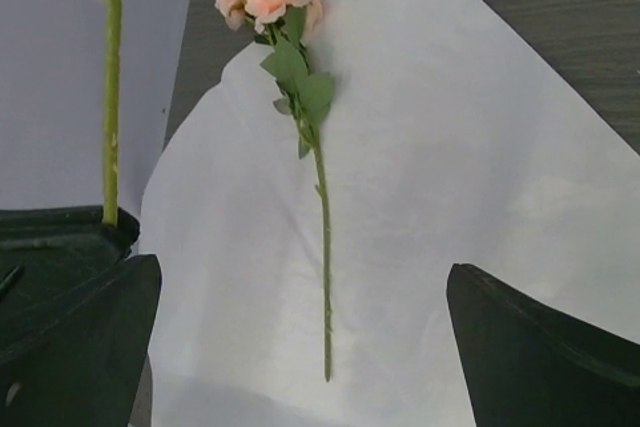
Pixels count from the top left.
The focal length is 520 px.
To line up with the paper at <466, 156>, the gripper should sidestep right.
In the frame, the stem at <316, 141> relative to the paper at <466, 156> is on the left.
